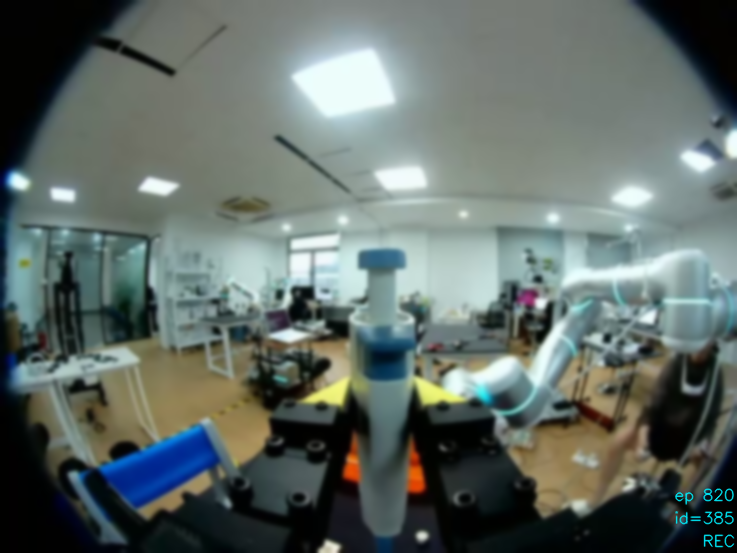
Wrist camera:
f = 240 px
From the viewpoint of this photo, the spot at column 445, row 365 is 302 centimeters away.
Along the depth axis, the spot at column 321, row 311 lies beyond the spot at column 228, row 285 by 314 centimeters.
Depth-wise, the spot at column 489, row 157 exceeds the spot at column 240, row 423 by 59 centimeters.
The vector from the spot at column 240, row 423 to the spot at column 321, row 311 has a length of 391 centimeters.
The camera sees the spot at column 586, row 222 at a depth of 365 centimeters.
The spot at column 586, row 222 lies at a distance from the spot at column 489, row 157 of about 340 centimeters.
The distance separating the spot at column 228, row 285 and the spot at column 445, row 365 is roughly 284 centimeters.
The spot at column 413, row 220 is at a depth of 486 centimeters.
